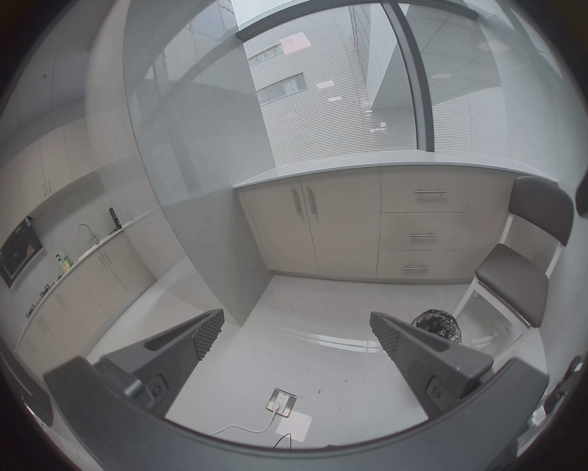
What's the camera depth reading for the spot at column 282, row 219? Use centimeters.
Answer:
91.5 cm
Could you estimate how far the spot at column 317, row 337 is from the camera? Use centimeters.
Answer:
79.0 cm
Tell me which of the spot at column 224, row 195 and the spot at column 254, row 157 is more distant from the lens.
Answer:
the spot at column 254, row 157
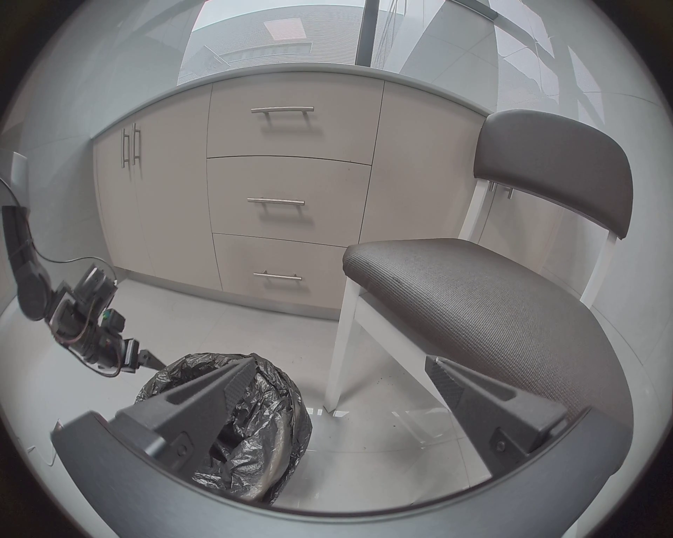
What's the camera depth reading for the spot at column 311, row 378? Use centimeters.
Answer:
47.9 cm
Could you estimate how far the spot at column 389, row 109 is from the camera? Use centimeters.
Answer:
32.8 cm
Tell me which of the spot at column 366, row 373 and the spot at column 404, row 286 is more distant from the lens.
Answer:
the spot at column 366, row 373
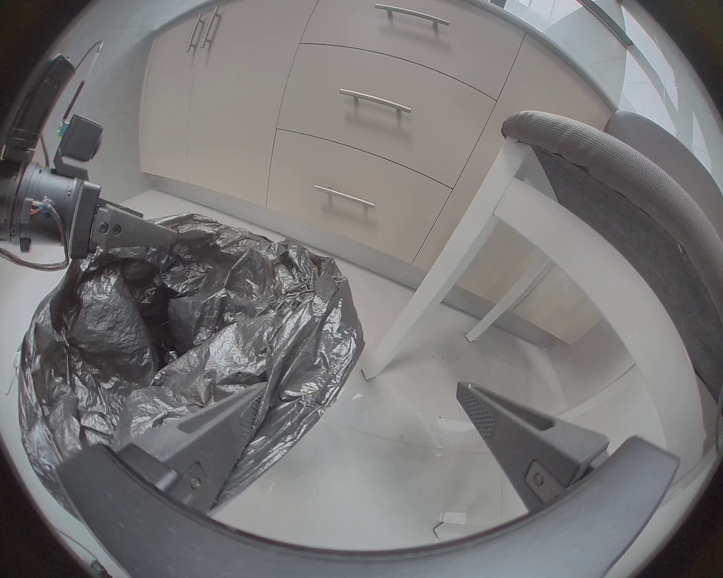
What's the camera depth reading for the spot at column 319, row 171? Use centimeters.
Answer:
42.6 cm
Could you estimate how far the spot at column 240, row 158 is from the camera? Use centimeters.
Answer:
42.9 cm
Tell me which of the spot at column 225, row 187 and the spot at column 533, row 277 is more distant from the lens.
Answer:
the spot at column 225, row 187
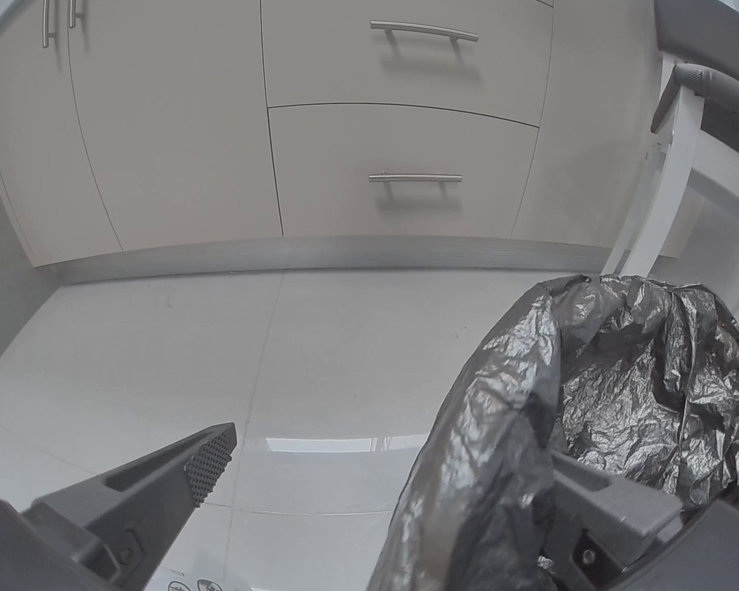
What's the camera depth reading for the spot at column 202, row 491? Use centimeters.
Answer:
6.1 cm
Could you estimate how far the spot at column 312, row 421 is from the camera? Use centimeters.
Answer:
30.5 cm
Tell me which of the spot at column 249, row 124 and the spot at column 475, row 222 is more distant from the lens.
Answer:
the spot at column 475, row 222
